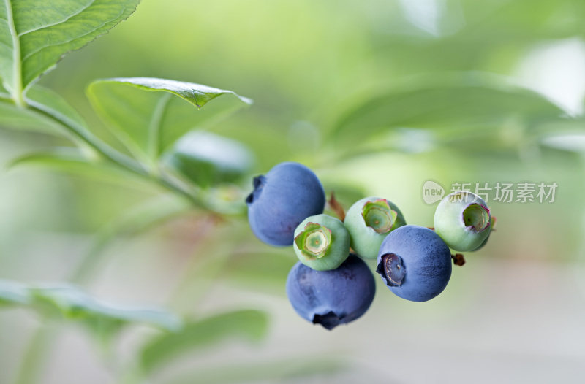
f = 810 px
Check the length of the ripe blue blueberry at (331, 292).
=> around 1.4 centimeters
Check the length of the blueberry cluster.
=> around 3.6 centimeters
